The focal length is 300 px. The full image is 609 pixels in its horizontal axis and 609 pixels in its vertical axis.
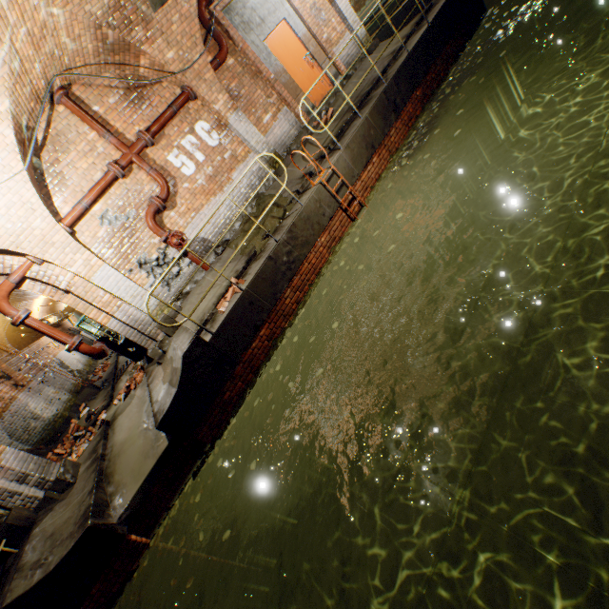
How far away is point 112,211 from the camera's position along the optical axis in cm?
671

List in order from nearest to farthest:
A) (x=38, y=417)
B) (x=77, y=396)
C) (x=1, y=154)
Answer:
(x=1, y=154)
(x=38, y=417)
(x=77, y=396)

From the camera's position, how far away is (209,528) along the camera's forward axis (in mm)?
6082

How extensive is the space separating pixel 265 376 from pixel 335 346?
199 cm

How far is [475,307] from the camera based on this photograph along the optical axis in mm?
7789

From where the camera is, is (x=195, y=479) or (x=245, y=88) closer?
(x=195, y=479)

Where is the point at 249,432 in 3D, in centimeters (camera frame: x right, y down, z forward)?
(-111, 260, 619)

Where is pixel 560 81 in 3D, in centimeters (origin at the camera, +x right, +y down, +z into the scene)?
(886, -771, 1052)

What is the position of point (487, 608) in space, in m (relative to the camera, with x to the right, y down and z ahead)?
(2.93, 4.87, 4.88)

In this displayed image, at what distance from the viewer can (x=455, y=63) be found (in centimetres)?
850

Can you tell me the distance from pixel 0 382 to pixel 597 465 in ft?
51.5

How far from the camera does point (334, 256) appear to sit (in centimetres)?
700

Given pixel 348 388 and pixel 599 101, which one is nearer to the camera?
pixel 348 388

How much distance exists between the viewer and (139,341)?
7.15 m

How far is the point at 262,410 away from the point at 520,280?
6.93 m

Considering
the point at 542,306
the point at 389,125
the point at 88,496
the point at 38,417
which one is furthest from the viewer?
the point at 38,417

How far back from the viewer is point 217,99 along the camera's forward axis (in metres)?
7.44

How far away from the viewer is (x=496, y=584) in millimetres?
4953

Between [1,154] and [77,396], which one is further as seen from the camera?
[77,396]

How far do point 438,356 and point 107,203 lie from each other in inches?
334

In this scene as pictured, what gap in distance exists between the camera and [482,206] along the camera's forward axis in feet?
30.3

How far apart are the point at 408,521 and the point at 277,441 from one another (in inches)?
121

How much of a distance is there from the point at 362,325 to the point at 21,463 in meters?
7.92
